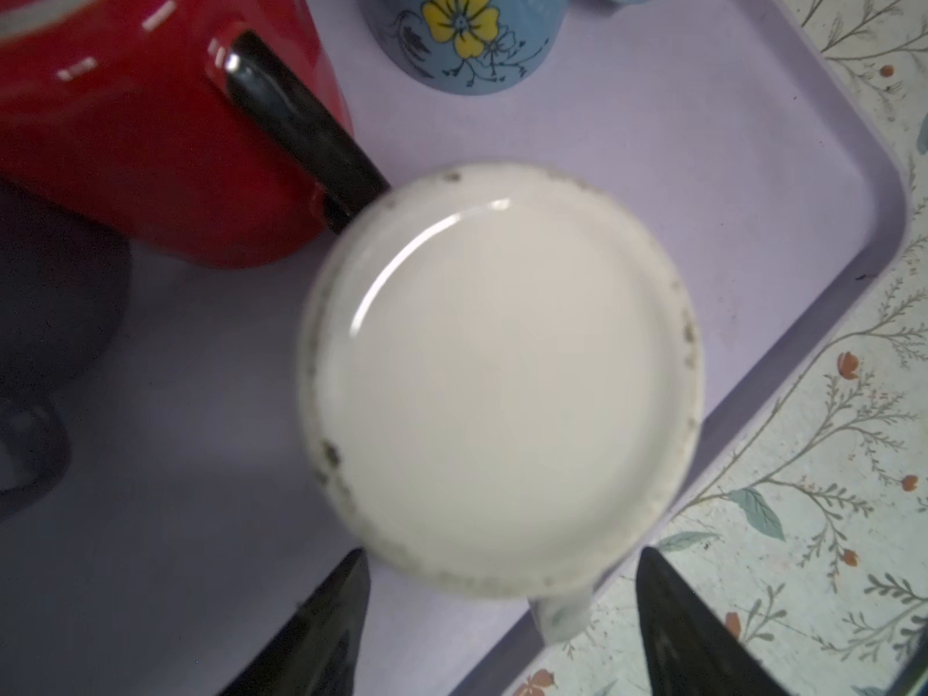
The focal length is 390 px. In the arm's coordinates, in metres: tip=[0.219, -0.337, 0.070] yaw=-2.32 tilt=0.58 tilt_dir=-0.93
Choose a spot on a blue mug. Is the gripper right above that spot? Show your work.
Blue mug: at (468, 47)
Spot straight below the gripper: (480, 508)
Gap right in the image ≈ -0.007 m
Gap up in the image ≈ 0.152 m
Image right, in the arm's axes = (cos(yaw), sin(yaw)) = (cos(-2.32), sin(-2.32)) = (-0.681, -0.732)
Image up, in the arm's axes = (-sin(yaw), cos(yaw)) = (0.732, -0.681)
Move = gap right × image right + gap up × image up = -0.007 × (-0.681, -0.732) + 0.152 × (0.732, -0.681) = (0.116, -0.098) m
Goal = tip + move = (0.219, -0.337) + (0.116, -0.098) = (0.335, -0.435) m
Length of the move = √(0.116² + (-0.098)²) = 0.152 m
Lined up (within 0.02 m)? 0.152 ≥ 0.02, so no
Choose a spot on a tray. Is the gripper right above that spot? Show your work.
Tray: at (139, 583)
Spot straight below the gripper: (480, 508)
Gap right in the image ≈ -0.114 m
Gap up in the image ≈ -0.019 m
Image right, in the arm's axes = (cos(yaw), sin(yaw)) = (cos(-2.32), sin(-2.32)) = (-0.681, -0.732)
Image up, in the arm's axes = (-sin(yaw), cos(yaw)) = (0.732, -0.681)
Move = gap right × image right + gap up × image up = -0.114 × (-0.681, -0.732) + (-0.019) × (0.732, -0.681) = (0.064, 0.096) m
Goal = tip + move = (0.219, -0.337) + (0.064, 0.096) = (0.283, -0.241) m
Length of the move = √(0.064² + 0.096²) = 0.115 m
Lined up (within 0.02 m)? 0.115 ≥ 0.02, so no
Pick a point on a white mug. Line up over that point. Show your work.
White mug: at (499, 375)
Spot straight below the gripper: (480, 508)
Gap right in the image ≈ -0.006 m (as if seen from straight overhead; perspective puts the point's pixel right of the landing spot)
Gap up in the image ≈ 0.043 m
Image right, in the arm's axes = (cos(yaw), sin(yaw)) = (cos(-2.32), sin(-2.32)) = (-0.681, -0.732)
Image up, in the arm's axes = (-sin(yaw), cos(yaw)) = (0.732, -0.681)
Move = gap right × image right + gap up × image up = -0.006 × (-0.681, -0.732) + 0.043 × (0.732, -0.681) = (0.036, -0.025) m
Goal = tip + move = (0.219, -0.337) + (0.036, -0.025) = (0.255, -0.362) m
Length of the move = √(0.036² + (-0.025)²) = 0.044 m
Lined up already (within 0.02 m)? 0.044 ≥ 0.02, so no
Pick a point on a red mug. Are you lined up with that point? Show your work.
Red mug: at (127, 107)
Spot straight below the gripper: (480, 508)
Gap right in the image ≈ -0.070 m
Gap up in the image ≈ 0.089 m
Image right, in the arm's axes = (cos(yaw), sin(yaw)) = (cos(-2.32), sin(-2.32)) = (-0.681, -0.732)
Image up, in the arm's axes = (-sin(yaw), cos(yaw)) = (0.732, -0.681)
Move = gap right × image right + gap up × image up = -0.070 × (-0.681, -0.732) + 0.089 × (0.732, -0.681) = (0.113, -0.009) m
Goal = tip + move = (0.219, -0.337) + (0.113, -0.009) = (0.332, -0.346) m
Length of the move = √(0.113² + (-0.009)²) = 0.113 m
Lined up (within 0.02 m)? 0.113 ≥ 0.02, so no
